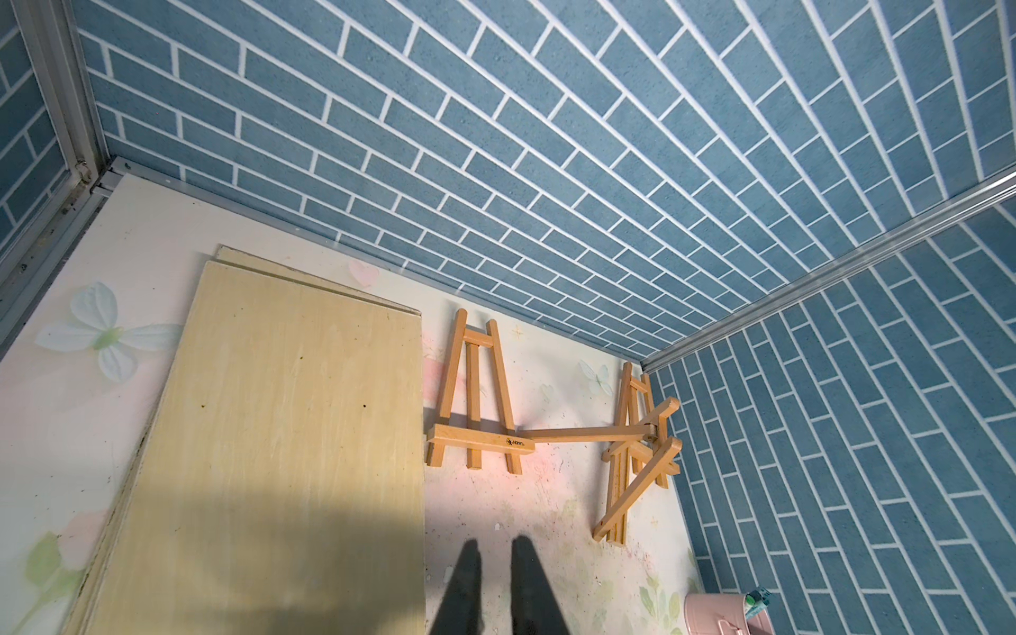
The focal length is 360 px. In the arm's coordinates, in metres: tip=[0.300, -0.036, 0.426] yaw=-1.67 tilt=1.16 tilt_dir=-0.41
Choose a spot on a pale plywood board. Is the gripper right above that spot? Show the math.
Pale plywood board: at (273, 530)
Going straight down, the gripper lands at: (274, 582)
Offset right in the image ≈ -0.016 m
Offset up in the image ≈ 0.045 m
Image right, in the arm's axes = (cos(yaw), sin(yaw)) = (cos(-1.67), sin(-1.67)) = (-0.099, -0.995)
Image up, in the arm's axes = (-sin(yaw), cos(yaw)) = (0.995, -0.099)
Move = offset right * image right + offset up * image up = -0.016 * (-0.099, -0.995) + 0.045 * (0.995, -0.099) = (0.046, 0.011) m
New position = tip + move = (0.300, -0.036) + (0.046, 0.011) = (0.346, -0.025) m
Distance to move = sqrt(0.046^2 + 0.011^2) = 0.047 m
Lined up (within 0.02 m)? 0.047 >= 0.02, so no
